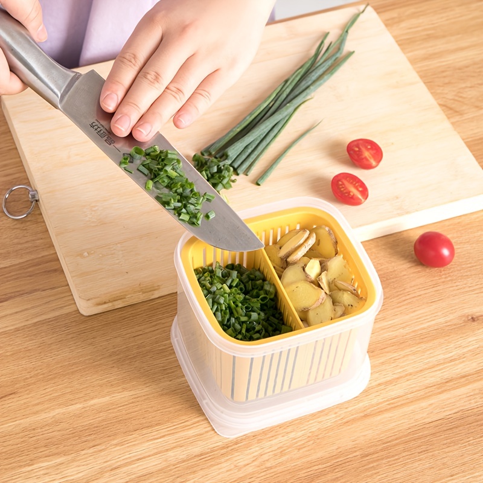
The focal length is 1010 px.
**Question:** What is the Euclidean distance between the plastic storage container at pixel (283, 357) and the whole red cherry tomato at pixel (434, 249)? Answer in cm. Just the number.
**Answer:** 16.0

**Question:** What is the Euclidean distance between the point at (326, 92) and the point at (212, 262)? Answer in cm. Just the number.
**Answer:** 21.7

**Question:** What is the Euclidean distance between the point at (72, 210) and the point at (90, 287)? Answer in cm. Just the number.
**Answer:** 6.5

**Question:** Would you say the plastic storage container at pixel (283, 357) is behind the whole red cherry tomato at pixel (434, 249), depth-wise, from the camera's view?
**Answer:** no

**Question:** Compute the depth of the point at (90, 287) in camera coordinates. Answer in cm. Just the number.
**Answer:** 67.4

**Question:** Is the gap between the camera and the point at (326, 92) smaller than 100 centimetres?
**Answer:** yes

